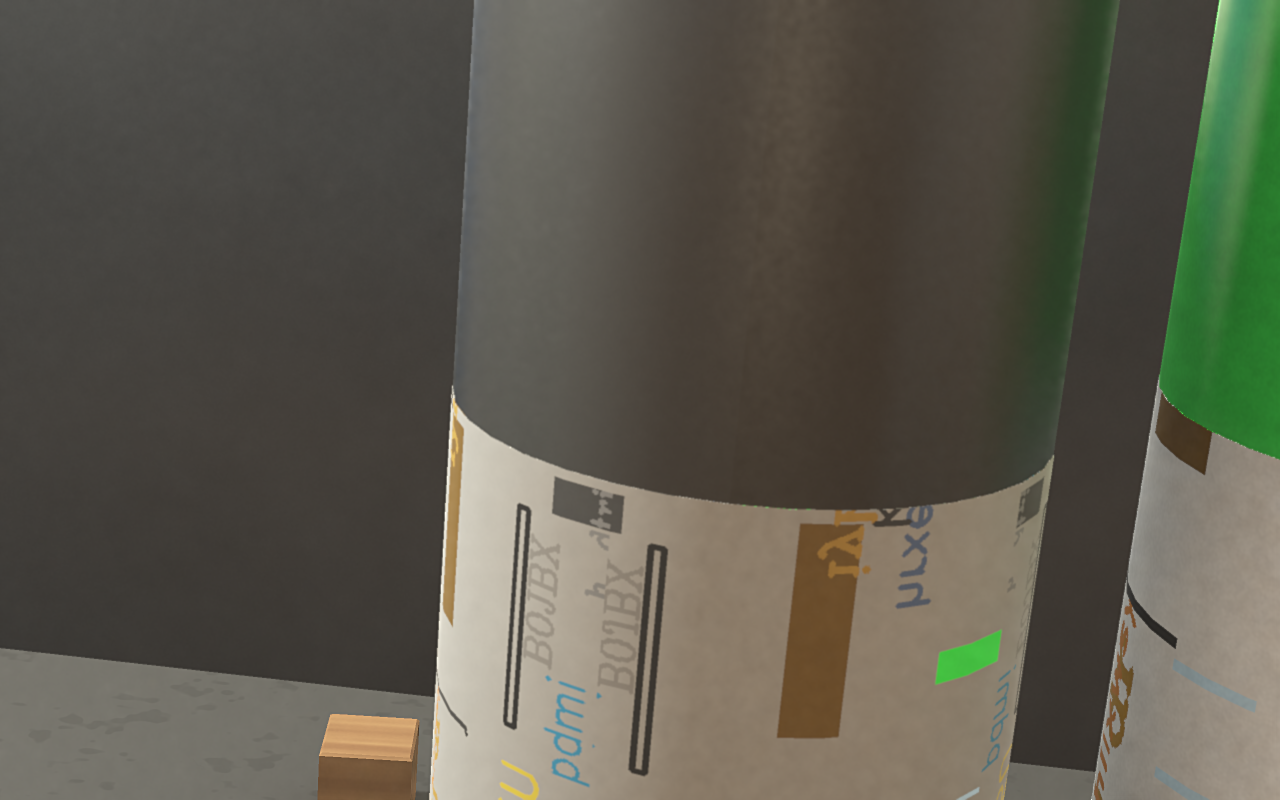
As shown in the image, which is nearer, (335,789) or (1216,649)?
(1216,649)

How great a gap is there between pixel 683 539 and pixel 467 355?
44 millimetres

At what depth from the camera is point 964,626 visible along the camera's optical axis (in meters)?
0.277

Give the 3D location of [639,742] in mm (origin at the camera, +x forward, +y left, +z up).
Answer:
(273, 0, -45)

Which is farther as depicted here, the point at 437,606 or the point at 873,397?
the point at 437,606

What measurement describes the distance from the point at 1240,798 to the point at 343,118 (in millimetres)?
557

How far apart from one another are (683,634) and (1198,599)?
9.2 cm

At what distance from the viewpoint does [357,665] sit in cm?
86.6

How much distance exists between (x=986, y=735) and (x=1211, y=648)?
0.147 ft

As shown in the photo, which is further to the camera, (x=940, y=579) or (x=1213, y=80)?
(x=1213, y=80)

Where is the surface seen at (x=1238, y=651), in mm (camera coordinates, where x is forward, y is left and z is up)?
(307, -89, -38)

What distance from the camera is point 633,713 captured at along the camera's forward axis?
272 mm

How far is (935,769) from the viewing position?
282mm

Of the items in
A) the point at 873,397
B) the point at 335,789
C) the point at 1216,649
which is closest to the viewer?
the point at 873,397

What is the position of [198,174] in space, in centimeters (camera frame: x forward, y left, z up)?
(81.1, 17.4, 8.9)

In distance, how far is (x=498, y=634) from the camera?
0.283 m

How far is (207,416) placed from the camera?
33.06 inches

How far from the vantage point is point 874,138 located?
24.8 cm

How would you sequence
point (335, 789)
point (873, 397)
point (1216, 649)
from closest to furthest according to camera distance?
point (873, 397) → point (1216, 649) → point (335, 789)

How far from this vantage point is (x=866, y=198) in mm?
250

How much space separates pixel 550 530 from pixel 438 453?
0.568 meters

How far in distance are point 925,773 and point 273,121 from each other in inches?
22.64

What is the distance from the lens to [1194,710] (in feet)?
1.035
